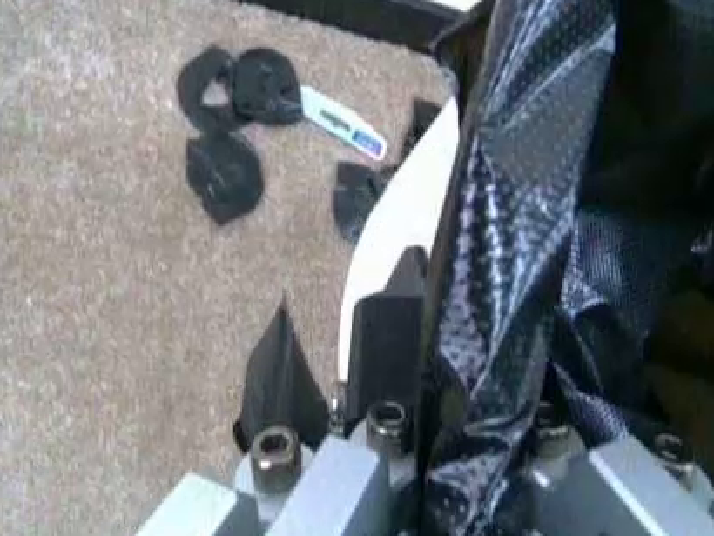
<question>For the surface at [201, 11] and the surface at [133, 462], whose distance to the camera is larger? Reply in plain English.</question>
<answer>I'd go with the surface at [201, 11].</answer>
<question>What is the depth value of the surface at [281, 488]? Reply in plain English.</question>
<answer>About 89 mm from the camera.</answer>
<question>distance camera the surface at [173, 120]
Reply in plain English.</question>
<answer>Somewhere near 481 mm.</answer>
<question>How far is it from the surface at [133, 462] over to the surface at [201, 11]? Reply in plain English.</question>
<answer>Looks like 300 mm.</answer>
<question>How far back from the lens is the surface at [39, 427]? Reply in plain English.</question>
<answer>388 mm.</answer>
